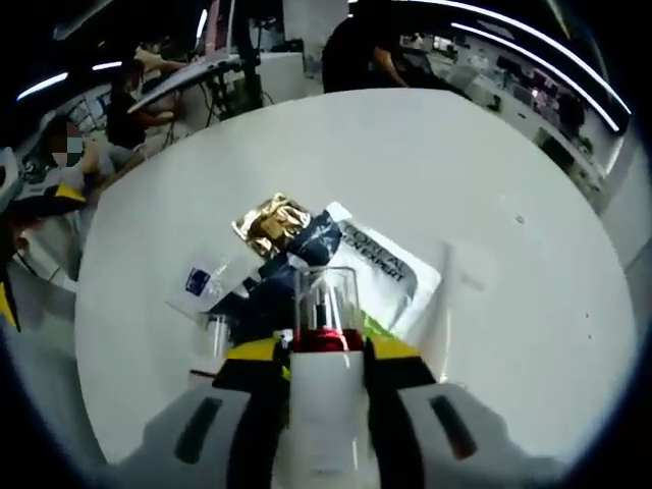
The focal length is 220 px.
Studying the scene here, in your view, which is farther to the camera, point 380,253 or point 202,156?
point 202,156

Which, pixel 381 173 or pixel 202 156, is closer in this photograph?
pixel 381 173

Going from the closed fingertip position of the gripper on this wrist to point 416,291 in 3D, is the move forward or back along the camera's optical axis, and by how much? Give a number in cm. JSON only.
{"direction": "forward", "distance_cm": 2.1}

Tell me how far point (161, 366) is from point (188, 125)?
5.122 ft

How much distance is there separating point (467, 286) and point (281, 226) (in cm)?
17.2

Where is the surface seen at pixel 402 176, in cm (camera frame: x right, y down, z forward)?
(9.3, -7.8, 23.0)

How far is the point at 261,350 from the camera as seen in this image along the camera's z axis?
0.09m

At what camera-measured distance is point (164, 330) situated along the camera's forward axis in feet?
0.44

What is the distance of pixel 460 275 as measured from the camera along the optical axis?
0.515 feet

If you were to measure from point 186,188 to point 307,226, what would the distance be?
0.602ft

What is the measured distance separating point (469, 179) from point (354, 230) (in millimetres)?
195

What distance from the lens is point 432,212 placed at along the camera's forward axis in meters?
0.20

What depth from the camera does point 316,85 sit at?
2723mm

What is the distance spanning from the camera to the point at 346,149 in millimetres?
264

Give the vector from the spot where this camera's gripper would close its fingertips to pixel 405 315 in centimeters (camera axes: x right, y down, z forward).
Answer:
(4.8, -0.4, 1.2)

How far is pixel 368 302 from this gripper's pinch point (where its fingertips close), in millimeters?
30

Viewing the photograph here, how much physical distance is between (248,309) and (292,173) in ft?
0.52

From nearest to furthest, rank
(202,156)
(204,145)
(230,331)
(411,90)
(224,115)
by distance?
(230,331) → (202,156) → (204,145) → (411,90) → (224,115)

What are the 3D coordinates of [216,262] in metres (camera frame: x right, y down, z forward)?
(-0.093, 0.016, 0.169)

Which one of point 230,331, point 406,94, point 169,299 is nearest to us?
point 230,331

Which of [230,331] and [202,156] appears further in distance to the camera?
[202,156]

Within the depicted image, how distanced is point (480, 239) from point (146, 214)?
40.5cm

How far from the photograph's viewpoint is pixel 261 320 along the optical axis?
13.9 centimetres

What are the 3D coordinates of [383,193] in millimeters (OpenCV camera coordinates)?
(63, -53, 214)

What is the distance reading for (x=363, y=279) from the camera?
0.16 metres

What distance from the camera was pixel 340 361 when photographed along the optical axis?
8.5 centimetres

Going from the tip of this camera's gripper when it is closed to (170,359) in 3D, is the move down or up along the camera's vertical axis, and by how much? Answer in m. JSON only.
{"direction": "down", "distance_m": 0.038}
